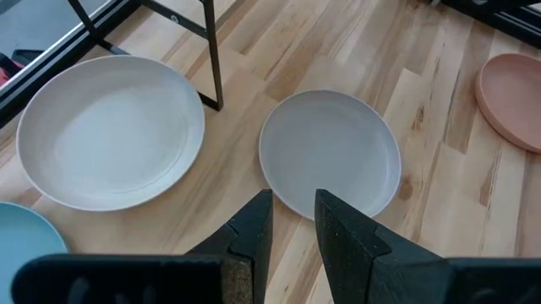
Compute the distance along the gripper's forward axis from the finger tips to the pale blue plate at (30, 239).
5.3 inches

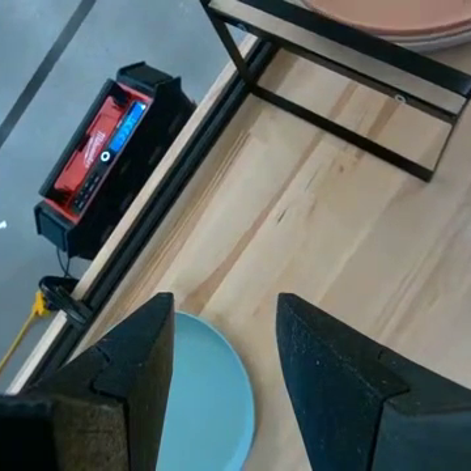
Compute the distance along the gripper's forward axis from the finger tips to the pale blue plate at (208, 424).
8.9 inches

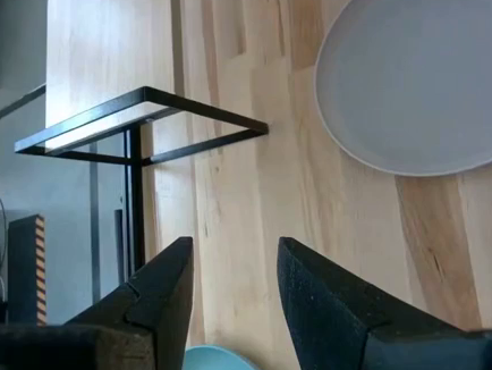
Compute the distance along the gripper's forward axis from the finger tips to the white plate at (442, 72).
8.6 inches

